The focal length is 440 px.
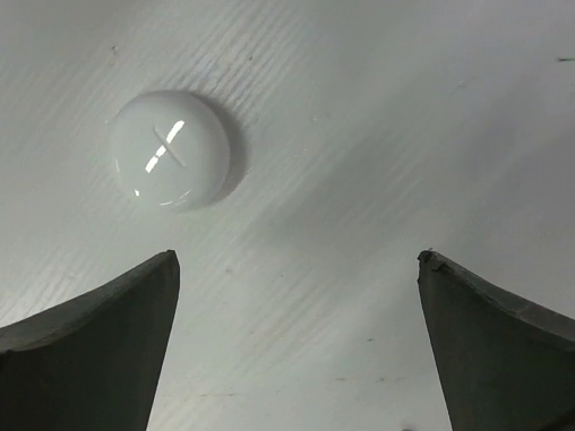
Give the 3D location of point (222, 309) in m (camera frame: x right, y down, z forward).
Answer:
(-0.030, 0.043, 0.205)

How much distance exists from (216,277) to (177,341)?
1.56 inches

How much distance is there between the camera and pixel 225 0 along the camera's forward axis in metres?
0.171

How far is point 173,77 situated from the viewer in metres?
0.182

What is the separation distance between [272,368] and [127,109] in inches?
5.17

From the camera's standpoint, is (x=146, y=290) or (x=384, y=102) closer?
(x=146, y=290)

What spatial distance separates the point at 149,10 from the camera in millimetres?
177

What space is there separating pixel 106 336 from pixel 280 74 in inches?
4.70

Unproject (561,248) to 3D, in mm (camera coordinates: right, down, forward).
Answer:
(111, 13, 173)

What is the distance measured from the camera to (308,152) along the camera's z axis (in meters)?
0.181

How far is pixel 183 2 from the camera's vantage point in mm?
174

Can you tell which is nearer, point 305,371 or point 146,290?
point 146,290

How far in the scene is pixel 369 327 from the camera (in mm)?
195

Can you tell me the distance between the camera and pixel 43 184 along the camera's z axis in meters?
0.204

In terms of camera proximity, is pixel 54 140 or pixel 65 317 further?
pixel 54 140

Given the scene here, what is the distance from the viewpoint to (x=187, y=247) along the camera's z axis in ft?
0.655

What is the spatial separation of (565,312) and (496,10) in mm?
124

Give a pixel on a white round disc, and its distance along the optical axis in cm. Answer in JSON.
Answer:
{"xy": [170, 148], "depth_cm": 17.2}
